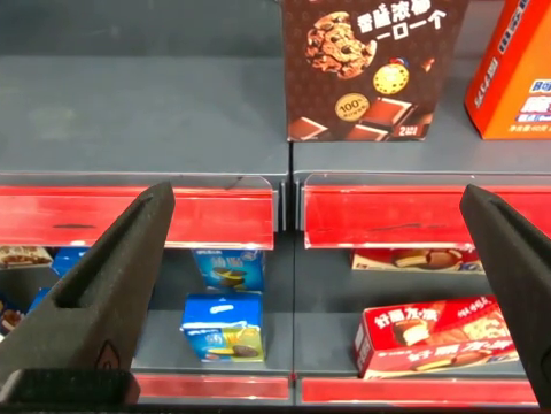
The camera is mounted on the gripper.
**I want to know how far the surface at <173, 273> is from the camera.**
603 mm

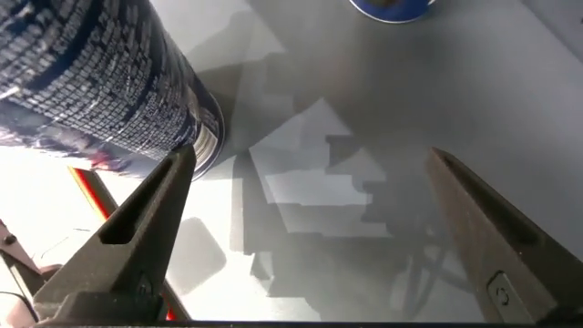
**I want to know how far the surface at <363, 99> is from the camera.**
194 mm

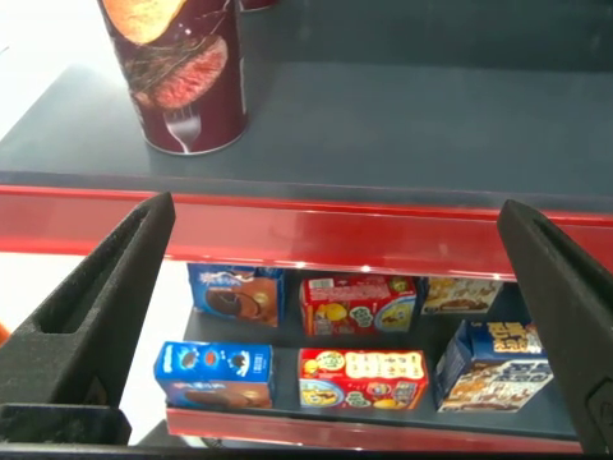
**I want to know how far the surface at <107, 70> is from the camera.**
291 mm

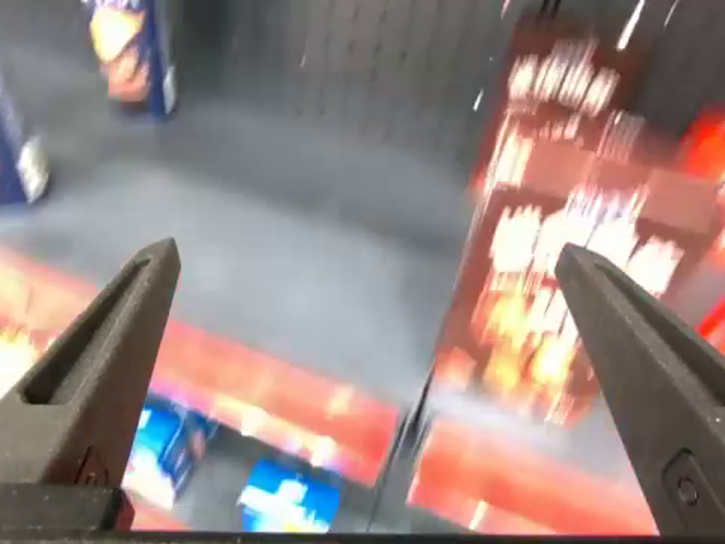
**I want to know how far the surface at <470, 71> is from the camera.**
441 mm

